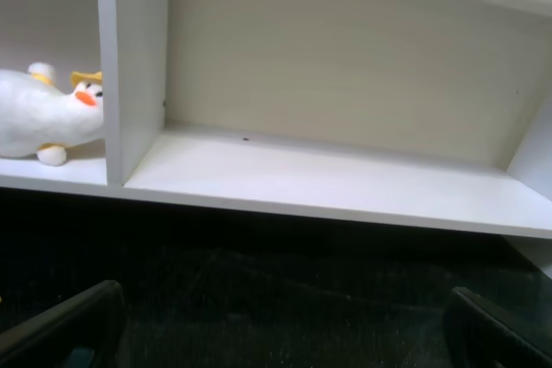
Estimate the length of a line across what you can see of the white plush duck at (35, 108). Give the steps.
Physical size: about 8.7 cm
Edges: (27, 155), (43, 63)
Apparent size = sqrt((43 - 27)^2 + (155 - 63)^2) = 93 px
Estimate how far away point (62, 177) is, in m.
0.28
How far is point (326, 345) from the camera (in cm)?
29.1
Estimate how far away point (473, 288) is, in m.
0.39
